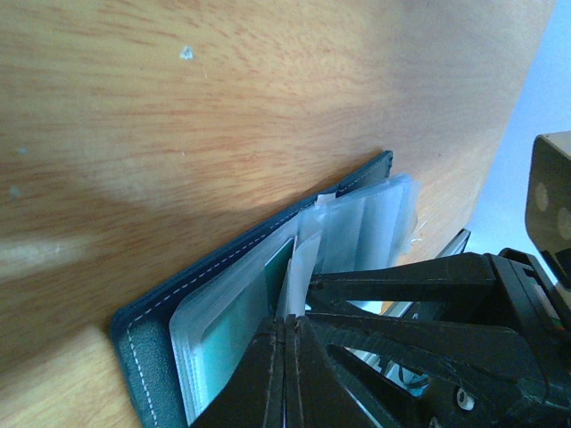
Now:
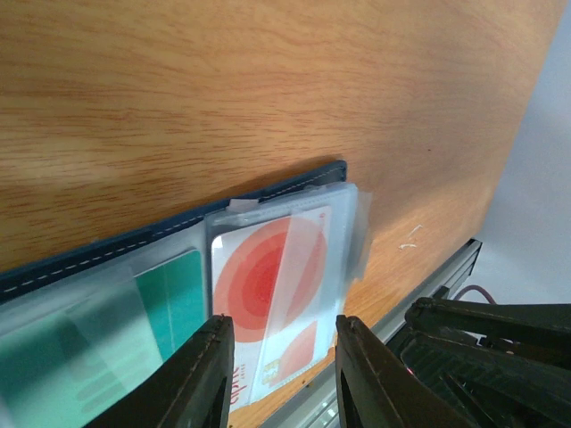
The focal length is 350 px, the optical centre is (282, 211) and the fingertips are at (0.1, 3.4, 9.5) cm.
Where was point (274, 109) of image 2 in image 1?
[339, 138]
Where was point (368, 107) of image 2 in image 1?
[400, 126]
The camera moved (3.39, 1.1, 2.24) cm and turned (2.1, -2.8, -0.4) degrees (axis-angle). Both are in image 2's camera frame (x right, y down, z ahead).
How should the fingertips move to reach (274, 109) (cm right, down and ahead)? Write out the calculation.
Match in image 1: (339, 138)
Lens distortion: small
Without the rotation = (339, 138) rotated by (-2.1, 2.8, 0.4) degrees = (357, 151)
Shift in x = 357 − 274 = 83 px
Pixels from centre = 357 − 282 = 75 px
Depth = (focal length × move right − pixels from centre × move ahead) ÷ shift = (350 × 3.39 − 75 × 2.24) ÷ 83 = (1186.5 − 168) ÷ 83 = 1018.5 ÷ 83 = 12.3 cm
Right of the camera = (x − centre x) × depth ÷ focal length = (274 − 282) × 12.3 ÷ 350 = -0.3 cm
Down from the camera = (y − centre y) × depth ÷ focal length = (109 − 211) × 12.3 ÷ 350 = -3.6 cm
Offset = (right, down, depth) − fingertips = (-0.3, -3.6, 12.3) − (0.1, 3.4, 9.5) = (-0.4, -7.0, 2.8) cm
Between the fingers? no
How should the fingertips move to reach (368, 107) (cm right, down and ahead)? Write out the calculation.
Match in image 1: (400, 126)
Lens distortion: small
Without the rotation = (400, 126) rotated by (-2.1, 2.8, 0.4) degrees = (419, 139)
Shift in x = 419 − 368 = 51 px
Pixels from centre = 419 − 282 = 137 px
Depth = (focal length × move right − pixels from centre × move ahead) ÷ shift = (350 × 3.39 − 137 × 2.24) ÷ 51 = (1186.5 − 306.88) ÷ 51 = 879.62 ÷ 51 = 17.2 cm
Right of the camera = (x − centre x) × depth ÷ focal length = (368 − 282) × 17.2 ÷ 350 = 4.2 cm
Down from the camera = (y − centre y) × depth ÷ focal length = (107 − 211) × 17.2 ÷ 350 = -5.1 cm
Offset = (right, down, depth) − fingertips = (4.2, -5.1, 17.2) − (0.1, 3.4, 9.5) = (4.1, -8.5, 7.7) cm
Between the fingers? no
